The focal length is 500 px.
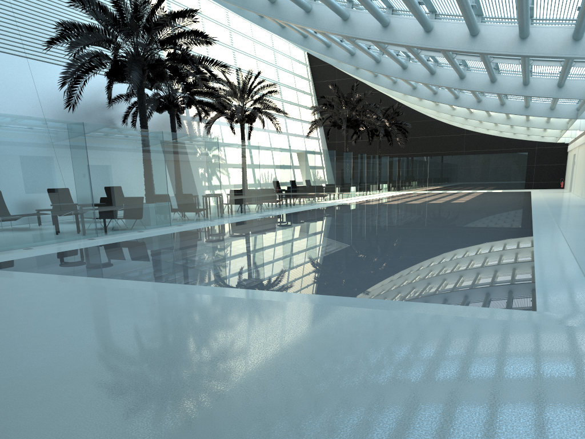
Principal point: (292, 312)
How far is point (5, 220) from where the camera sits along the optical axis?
10.0 meters

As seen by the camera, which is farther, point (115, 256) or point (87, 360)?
point (115, 256)

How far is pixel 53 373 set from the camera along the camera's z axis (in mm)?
3458

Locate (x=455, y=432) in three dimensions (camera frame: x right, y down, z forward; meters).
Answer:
(0.83, 0.61, 2.52)

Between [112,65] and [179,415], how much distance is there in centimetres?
1449

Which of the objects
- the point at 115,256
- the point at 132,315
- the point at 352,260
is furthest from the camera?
the point at 115,256

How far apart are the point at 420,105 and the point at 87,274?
2533 centimetres

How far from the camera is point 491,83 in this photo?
15.6 m

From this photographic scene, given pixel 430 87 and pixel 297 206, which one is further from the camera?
pixel 297 206

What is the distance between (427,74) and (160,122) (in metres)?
13.2

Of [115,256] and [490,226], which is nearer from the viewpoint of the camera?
[115,256]

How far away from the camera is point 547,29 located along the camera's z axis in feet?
32.0

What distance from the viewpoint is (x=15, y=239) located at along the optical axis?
10230 mm

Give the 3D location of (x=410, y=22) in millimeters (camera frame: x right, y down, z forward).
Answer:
(2538, -6240, 10714)

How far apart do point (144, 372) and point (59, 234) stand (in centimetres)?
909

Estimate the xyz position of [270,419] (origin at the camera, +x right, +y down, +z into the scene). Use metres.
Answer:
(-0.12, 0.58, 2.71)

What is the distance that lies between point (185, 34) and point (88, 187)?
585 cm

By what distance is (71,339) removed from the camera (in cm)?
420

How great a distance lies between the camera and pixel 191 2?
90.7 ft

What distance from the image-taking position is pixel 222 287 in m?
6.32

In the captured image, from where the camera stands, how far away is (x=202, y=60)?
14.6m

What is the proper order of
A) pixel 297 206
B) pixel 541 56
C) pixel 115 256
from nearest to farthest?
pixel 115 256, pixel 541 56, pixel 297 206

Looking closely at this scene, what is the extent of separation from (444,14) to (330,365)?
10079mm
